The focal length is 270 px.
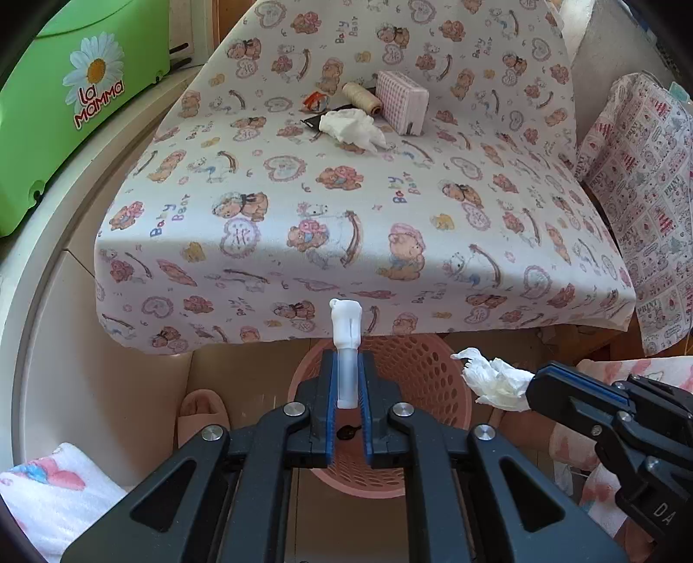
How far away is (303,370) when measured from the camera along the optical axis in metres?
0.312

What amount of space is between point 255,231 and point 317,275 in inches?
1.79

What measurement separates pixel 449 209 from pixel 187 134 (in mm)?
258

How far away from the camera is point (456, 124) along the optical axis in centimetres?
26.9

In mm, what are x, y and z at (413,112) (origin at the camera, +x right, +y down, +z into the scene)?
(64, -165, 204)

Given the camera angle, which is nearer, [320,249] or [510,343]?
[320,249]

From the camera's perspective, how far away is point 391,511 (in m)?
0.388

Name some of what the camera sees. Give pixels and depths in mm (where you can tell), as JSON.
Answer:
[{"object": "green tub", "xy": [82, 109]}, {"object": "pink checked box", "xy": [400, 102], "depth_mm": 198}, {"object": "bench", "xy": [303, 243], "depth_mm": 147}, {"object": "pink perforated basket", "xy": [415, 373], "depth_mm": 426}, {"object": "crumpled white tissue", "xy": [494, 381]}, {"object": "small white plastic tube", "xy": [345, 346], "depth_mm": 132}]

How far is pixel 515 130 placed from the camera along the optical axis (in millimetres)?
287

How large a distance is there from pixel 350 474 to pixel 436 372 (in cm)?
19.8

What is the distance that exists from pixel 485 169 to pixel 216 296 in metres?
0.284

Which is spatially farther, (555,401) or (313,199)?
(313,199)

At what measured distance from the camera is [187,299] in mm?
216

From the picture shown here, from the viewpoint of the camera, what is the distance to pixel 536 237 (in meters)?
0.181

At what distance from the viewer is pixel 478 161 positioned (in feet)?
0.745

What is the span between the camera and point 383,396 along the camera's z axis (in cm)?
8.5

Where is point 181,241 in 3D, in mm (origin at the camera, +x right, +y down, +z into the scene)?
(-101, -29, 141)

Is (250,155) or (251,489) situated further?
(250,155)
